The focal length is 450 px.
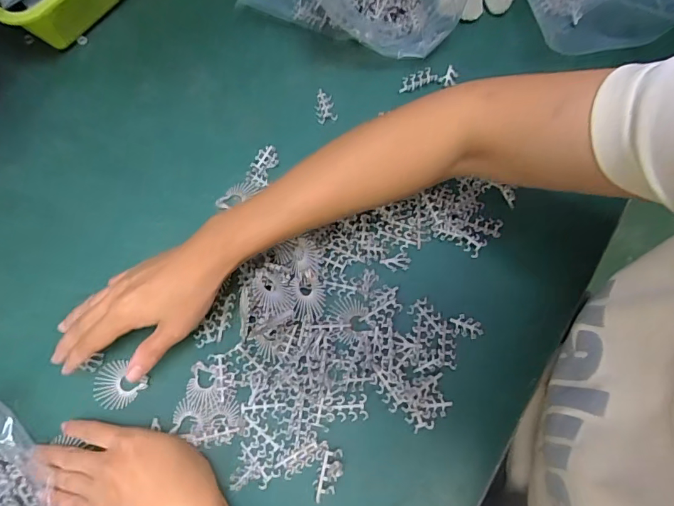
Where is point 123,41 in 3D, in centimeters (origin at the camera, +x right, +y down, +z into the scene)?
(-24.8, -24.5, 51.9)

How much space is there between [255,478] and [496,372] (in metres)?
0.213

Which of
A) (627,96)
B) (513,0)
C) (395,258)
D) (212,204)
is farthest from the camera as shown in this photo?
(513,0)

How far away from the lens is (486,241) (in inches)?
16.20

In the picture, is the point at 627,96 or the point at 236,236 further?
the point at 236,236

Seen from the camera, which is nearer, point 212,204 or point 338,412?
point 338,412

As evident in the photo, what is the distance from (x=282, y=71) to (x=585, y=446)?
44.7 cm

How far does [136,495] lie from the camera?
0.310 m

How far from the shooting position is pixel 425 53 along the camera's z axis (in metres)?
0.479

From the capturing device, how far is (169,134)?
47.5 cm

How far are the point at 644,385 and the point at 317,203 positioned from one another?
9.03 inches

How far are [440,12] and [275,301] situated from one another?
36.8 cm

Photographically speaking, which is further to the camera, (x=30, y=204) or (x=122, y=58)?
(x=122, y=58)

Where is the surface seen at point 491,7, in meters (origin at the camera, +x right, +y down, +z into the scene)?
(0.176, -0.281, 0.512)

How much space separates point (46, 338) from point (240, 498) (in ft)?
0.748

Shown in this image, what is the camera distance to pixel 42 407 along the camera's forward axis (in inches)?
14.99

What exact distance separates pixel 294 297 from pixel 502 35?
14.44 inches

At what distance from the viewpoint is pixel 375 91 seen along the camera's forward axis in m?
0.492

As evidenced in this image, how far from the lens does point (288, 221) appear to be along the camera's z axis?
1.087ft

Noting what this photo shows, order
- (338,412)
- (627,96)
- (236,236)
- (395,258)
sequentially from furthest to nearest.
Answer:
(395,258), (338,412), (236,236), (627,96)

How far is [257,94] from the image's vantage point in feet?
1.603

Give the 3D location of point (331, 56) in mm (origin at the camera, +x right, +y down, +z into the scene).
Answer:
(-7, -220, 503)

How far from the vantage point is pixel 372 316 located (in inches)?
15.49
